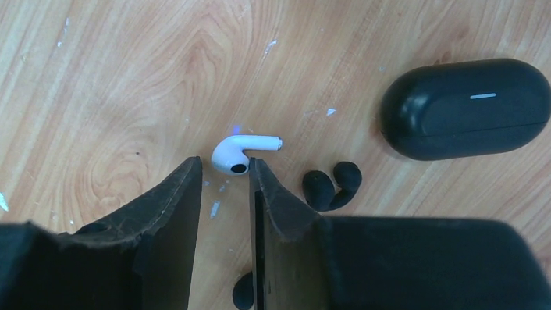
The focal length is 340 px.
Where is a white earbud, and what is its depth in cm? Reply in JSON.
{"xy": [238, 151], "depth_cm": 15.0}
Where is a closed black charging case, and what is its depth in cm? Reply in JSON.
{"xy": [466, 108], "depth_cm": 12.7}
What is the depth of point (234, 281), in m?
0.17
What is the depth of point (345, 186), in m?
0.15
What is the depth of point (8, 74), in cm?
14.3
